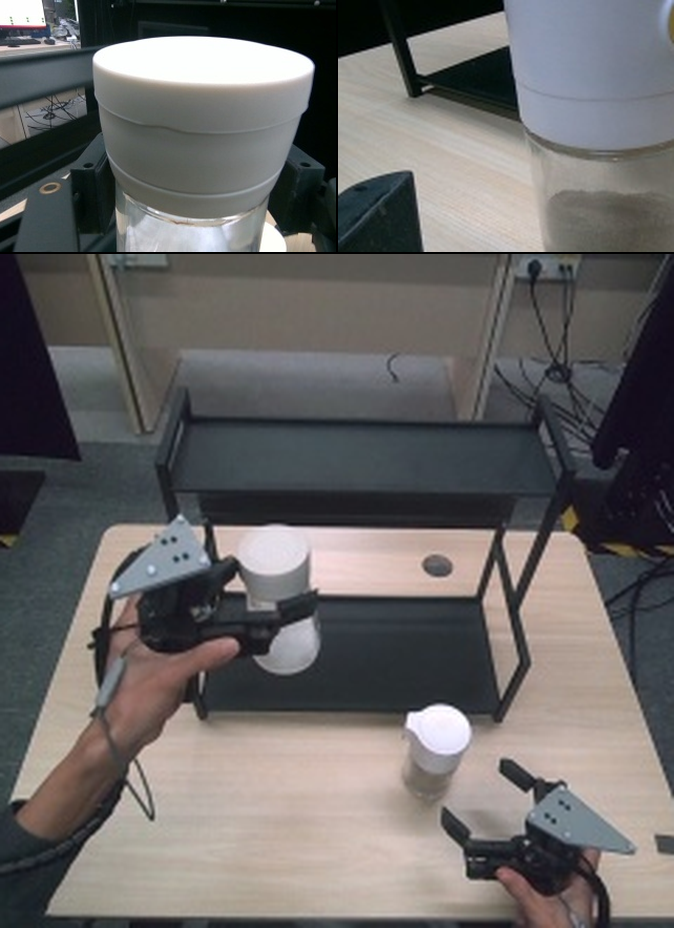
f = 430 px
**What is the Euclidean distance between pixel (x=618, y=36) and the spice jar located at (x=614, y=127) in cm? Tell me briefly.**
Estimated: 2.5 centimeters.

**how much deeper in the frame is pixel (x=671, y=180) than pixel (x=352, y=199)
(Unit: cm) Tell me briefly.**
The gap is 4.2 centimeters.

**From the camera, how far is the spice jar located at (x=614, y=127) in cm? Tell me briefly.**
The depth is 11.2 centimeters.

**i need the depth for pixel (x=538, y=32)
(Unit: cm) Tell me briefly.**
Maybe 11.2 centimeters.

**Determine whether pixel (x=415, y=116) is positioned farther from the camera than pixel (x=548, y=84). (Y/N)**
Y

